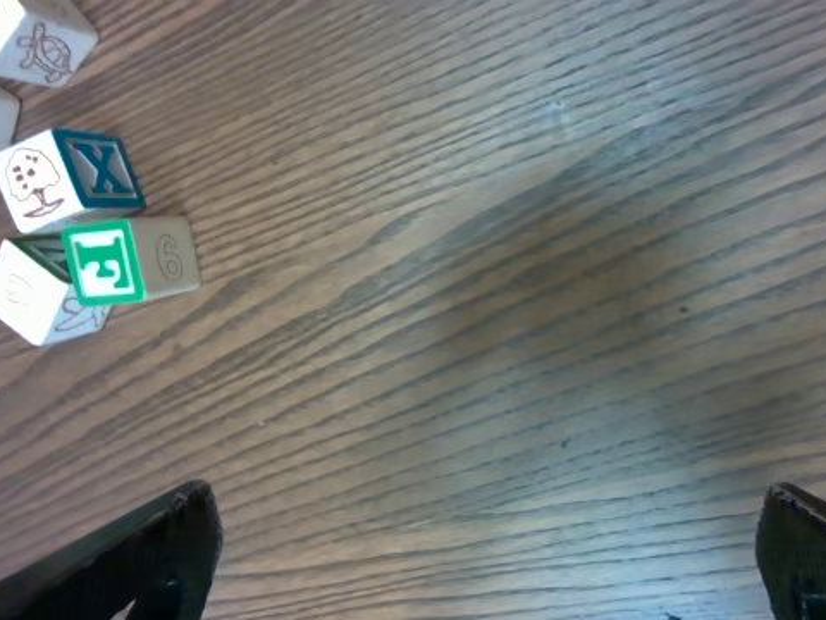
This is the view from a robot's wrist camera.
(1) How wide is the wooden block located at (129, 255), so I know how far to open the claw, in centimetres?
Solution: Approximately 2.9 cm
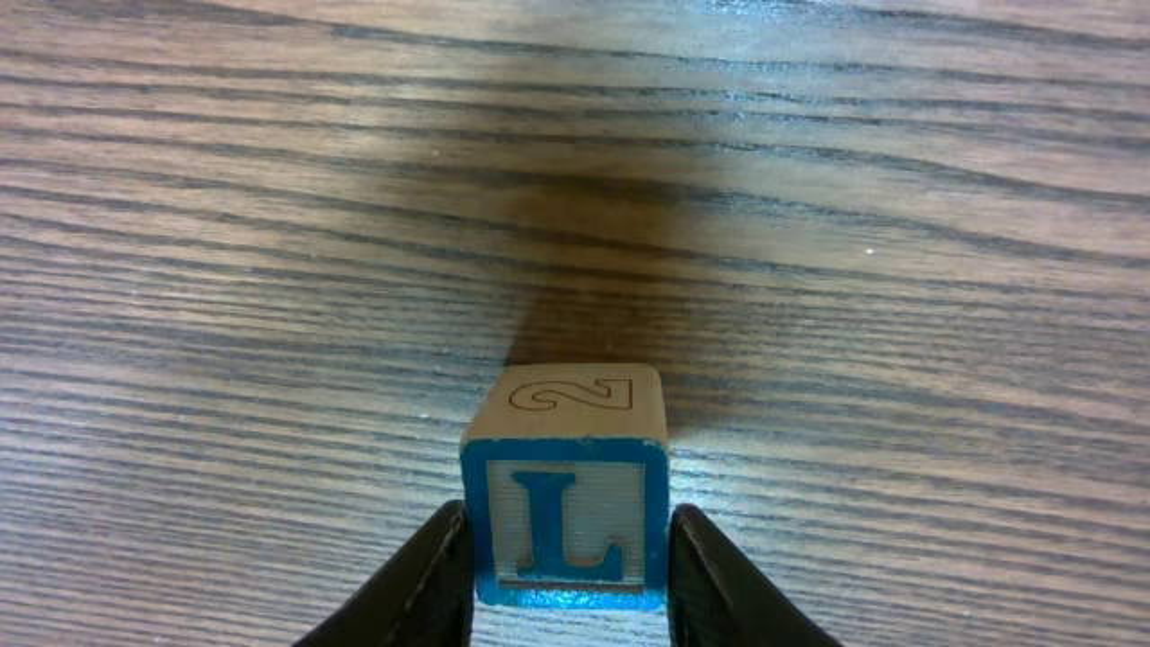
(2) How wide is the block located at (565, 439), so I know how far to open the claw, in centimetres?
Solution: Approximately 2.9 cm
